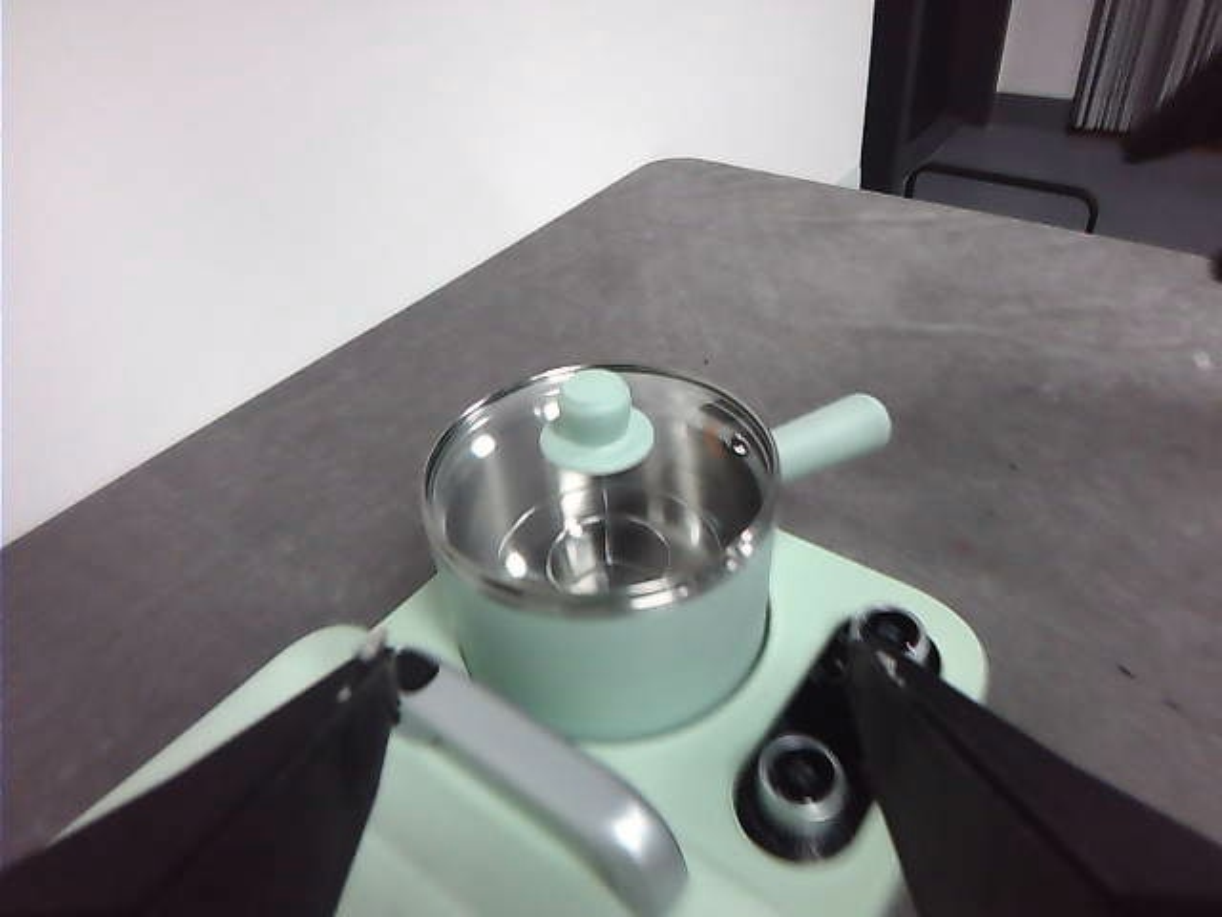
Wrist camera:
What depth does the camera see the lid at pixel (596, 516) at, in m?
0.440 meters

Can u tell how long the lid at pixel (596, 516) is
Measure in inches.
6.0 inches

